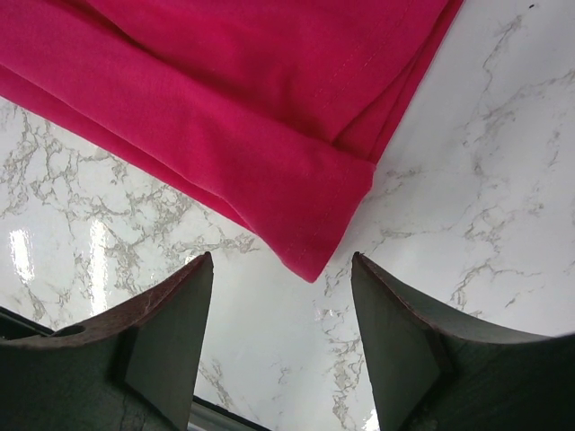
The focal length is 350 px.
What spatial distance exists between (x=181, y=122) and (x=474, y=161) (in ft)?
0.464

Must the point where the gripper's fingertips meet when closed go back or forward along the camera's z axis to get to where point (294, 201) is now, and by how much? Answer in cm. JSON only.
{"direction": "forward", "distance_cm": 2.2}

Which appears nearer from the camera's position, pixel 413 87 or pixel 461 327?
pixel 461 327

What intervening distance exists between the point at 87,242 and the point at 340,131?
7.72 inches

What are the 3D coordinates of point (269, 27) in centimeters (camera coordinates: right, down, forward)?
(-0.7, -8.2, 15.1)

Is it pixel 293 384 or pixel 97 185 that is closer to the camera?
pixel 97 185

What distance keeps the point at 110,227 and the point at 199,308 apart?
0.473ft

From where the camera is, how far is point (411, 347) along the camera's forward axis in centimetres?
8.1

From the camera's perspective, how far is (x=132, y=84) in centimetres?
17.0

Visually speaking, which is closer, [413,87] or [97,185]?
[413,87]

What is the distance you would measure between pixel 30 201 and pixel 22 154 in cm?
3.5

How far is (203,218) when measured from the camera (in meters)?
0.215

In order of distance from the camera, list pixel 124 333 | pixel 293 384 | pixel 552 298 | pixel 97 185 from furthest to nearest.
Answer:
pixel 293 384, pixel 97 185, pixel 552 298, pixel 124 333

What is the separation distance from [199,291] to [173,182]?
0.287 ft

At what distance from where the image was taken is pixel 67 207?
0.240m

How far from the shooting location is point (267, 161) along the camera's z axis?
16.9cm

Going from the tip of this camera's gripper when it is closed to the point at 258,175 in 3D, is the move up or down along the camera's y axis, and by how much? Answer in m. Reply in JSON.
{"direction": "up", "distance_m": 0.040}

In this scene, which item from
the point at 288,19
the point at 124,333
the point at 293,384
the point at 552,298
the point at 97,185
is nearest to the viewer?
the point at 124,333

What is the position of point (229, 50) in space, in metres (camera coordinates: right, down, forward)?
(-0.026, -0.075, 0.159)

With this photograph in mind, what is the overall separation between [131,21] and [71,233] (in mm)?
157

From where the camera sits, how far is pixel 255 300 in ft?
0.758

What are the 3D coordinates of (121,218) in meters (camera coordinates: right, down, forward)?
(-0.109, 0.002, 0.232)

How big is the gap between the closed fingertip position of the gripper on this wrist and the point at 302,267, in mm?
31

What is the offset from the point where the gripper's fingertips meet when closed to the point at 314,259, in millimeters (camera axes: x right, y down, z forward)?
(16, 1, 28)

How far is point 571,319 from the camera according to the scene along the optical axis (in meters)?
0.182

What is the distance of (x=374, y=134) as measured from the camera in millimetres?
165

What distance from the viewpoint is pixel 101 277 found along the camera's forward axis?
0.261 m
